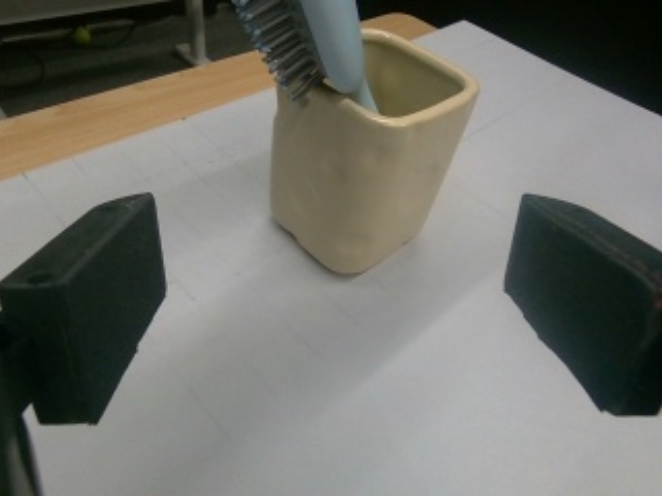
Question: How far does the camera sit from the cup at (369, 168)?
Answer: 202 mm

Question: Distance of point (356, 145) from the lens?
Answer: 197 mm

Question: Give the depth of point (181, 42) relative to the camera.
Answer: 1844 mm

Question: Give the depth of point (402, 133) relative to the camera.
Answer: 190 mm

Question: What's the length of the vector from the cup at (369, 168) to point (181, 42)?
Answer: 1950 mm

